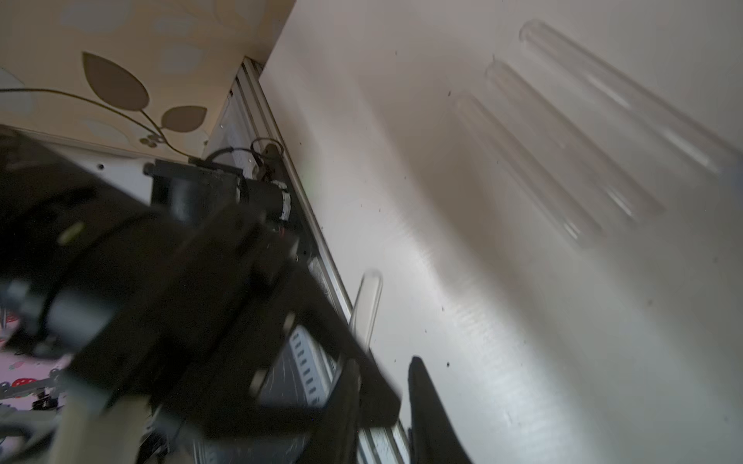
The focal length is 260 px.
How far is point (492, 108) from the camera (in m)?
0.21
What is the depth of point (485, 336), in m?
0.21
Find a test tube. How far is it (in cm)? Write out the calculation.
Position in the image: (623, 198)
Opposite edges: (486, 71), (646, 220)
Size in the image = sqrt((646 - 486)^2 + (220 - 71)^2) = 219 px
Real size ≈ 14.9 cm
Distance = focal length * real size / size in the image = 260 * 14.9 / 219 = 17.7 cm
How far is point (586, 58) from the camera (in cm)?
17.7
